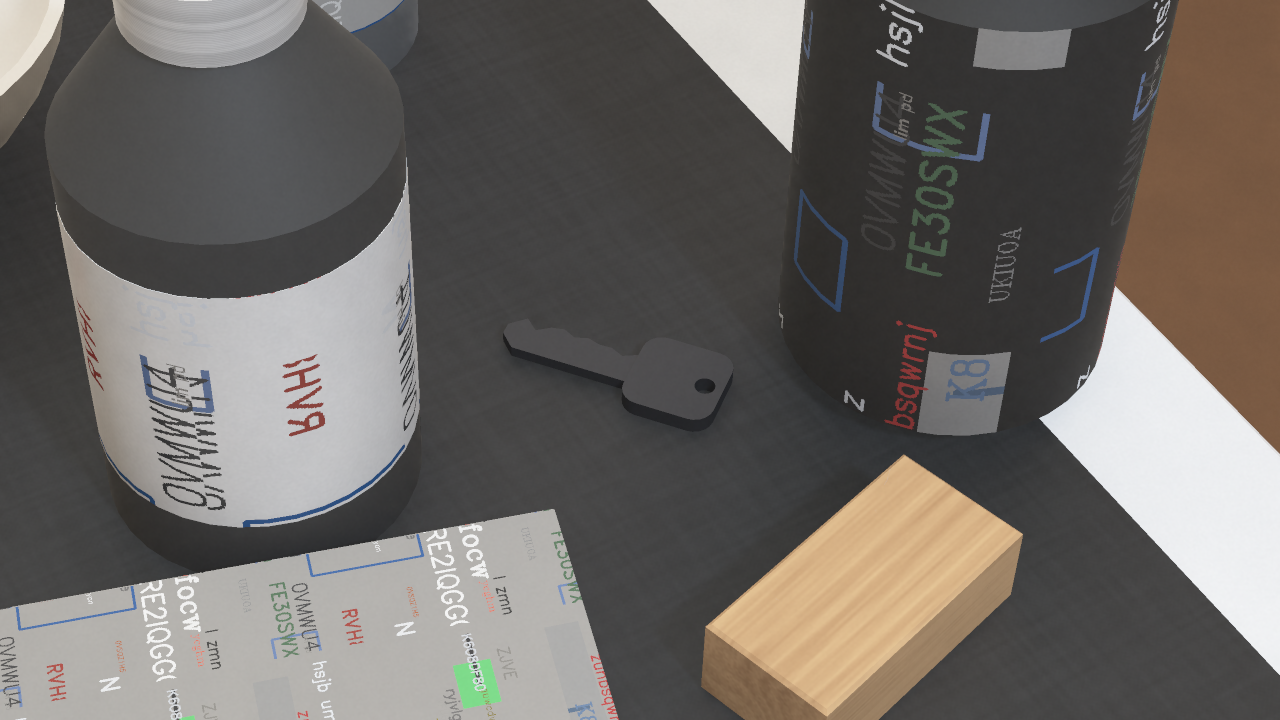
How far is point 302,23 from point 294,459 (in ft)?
0.260

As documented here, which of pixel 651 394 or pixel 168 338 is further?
pixel 651 394

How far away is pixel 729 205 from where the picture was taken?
539 millimetres

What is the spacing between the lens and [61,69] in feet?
1.847

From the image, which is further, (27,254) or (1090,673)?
(27,254)

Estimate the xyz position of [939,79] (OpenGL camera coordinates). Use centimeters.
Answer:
(4.9, 4.6, -42.8)

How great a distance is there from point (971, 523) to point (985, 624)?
0.81 inches

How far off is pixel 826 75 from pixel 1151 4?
57mm

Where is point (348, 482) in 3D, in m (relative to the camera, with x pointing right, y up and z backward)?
(-0.051, -0.021, -0.459)

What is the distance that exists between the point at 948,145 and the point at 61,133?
5.72 inches

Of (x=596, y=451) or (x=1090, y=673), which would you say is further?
(x=596, y=451)

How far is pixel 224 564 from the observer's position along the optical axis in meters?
0.466

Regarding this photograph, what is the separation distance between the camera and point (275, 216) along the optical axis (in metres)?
0.409

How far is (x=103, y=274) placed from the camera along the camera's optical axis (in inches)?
16.60

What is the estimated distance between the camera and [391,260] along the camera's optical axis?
1.428 feet

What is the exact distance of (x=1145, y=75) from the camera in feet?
1.444

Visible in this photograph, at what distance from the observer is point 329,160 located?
41.2 centimetres
